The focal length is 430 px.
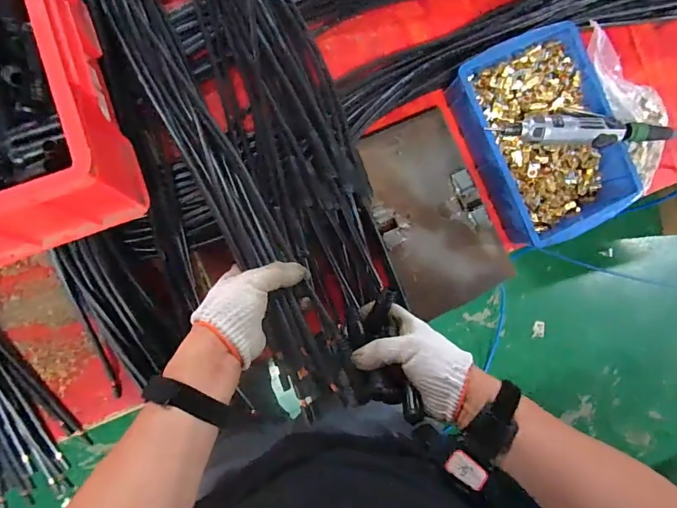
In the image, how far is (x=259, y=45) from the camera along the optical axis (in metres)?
0.589

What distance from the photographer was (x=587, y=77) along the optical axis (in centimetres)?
65.5

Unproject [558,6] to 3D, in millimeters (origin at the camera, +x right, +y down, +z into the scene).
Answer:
(352, -397, 686)

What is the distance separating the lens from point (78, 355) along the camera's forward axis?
60.4 centimetres

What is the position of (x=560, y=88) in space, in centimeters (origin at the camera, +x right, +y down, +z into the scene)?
(33.6, -24.9, 64.6)

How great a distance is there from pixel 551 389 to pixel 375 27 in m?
1.512

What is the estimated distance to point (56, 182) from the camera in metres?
0.379

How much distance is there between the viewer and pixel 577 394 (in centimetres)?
163.1

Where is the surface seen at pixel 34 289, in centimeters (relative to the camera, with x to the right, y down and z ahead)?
(-41.7, 4.9, 60.2)

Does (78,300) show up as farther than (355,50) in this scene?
No

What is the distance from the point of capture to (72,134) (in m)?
0.380

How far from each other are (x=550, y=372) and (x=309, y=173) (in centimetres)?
146.2

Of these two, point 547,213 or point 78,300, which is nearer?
point 78,300

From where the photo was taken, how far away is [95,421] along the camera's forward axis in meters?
0.605

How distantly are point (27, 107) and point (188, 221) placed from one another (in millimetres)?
215

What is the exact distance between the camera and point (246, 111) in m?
0.625

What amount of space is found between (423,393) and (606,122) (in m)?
0.477

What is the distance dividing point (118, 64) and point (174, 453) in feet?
1.579

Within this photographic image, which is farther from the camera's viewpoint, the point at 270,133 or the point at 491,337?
the point at 491,337

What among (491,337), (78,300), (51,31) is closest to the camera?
(51,31)

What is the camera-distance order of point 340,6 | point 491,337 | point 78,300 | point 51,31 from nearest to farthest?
point 51,31
point 78,300
point 340,6
point 491,337

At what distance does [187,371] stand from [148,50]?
16.52 inches

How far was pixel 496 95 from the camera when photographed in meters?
0.634
